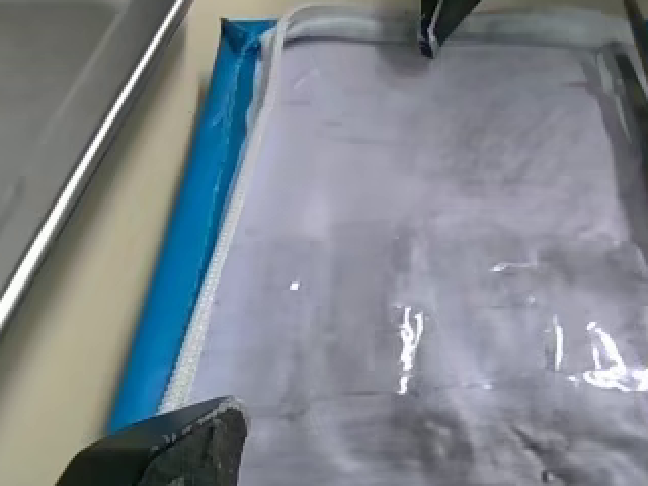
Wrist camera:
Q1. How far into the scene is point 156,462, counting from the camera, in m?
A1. approx. 0.073 m

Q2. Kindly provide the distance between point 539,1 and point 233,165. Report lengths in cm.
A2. approx. 8.2 cm

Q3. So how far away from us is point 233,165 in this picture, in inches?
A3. approx. 5.8 in

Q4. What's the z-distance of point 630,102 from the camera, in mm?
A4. approx. 147 mm

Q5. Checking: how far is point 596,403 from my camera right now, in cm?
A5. approx. 10.1 cm

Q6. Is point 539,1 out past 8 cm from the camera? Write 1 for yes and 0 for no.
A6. 1

